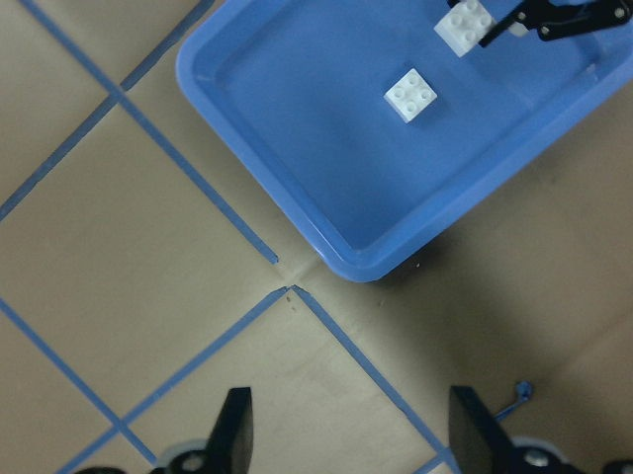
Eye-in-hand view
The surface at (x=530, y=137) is 3 cm above the table.
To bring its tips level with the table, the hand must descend 28 cm.
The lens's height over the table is 43 cm.
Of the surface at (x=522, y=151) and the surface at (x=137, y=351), the surface at (x=137, y=351) is lower.
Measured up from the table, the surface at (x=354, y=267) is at 3 cm.
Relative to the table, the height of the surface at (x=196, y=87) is 3 cm.
